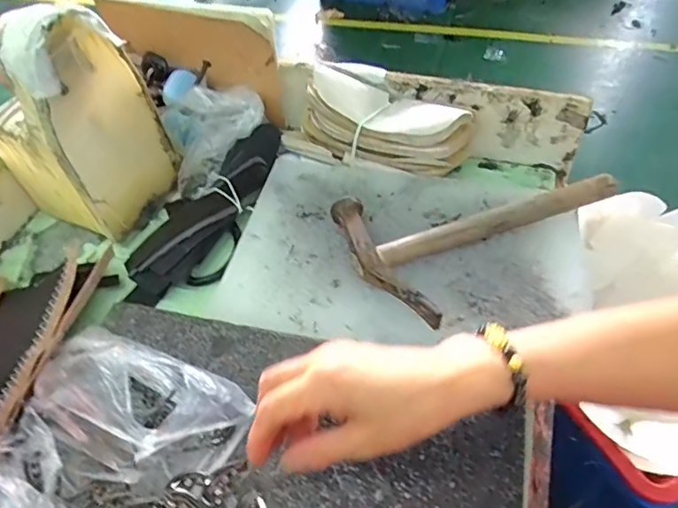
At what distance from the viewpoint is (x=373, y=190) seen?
20.56 inches

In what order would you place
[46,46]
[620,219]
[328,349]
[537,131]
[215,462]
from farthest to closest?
[620,219] > [537,131] > [46,46] > [215,462] > [328,349]

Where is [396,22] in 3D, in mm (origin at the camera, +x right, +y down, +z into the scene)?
(217, -868, 2017)

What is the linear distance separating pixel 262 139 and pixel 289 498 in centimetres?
35.4

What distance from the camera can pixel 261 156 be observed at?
55.6cm

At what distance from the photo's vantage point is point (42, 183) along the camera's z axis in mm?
506

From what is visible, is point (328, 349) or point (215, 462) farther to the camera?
point (215, 462)

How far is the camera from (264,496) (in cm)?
35.0

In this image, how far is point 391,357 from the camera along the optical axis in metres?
0.320

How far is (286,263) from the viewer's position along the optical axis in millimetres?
471

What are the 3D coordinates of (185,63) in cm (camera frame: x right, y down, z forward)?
(-17.1, -21.2, 59.9)

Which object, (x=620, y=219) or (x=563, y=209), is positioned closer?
(x=563, y=209)

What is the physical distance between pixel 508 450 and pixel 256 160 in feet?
1.175

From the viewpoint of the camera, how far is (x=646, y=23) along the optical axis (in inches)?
81.49

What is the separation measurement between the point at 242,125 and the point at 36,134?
0.635ft

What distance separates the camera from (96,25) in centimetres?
42.7

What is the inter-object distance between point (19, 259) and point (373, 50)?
69.50 inches

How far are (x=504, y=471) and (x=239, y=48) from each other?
46.3 cm

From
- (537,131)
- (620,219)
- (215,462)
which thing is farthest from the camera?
(620,219)

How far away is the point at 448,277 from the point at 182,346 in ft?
0.737

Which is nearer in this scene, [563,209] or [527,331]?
[527,331]

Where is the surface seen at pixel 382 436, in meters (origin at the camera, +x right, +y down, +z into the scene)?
(0.024, 0.101, 0.299)

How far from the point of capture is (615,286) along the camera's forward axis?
78.7 cm
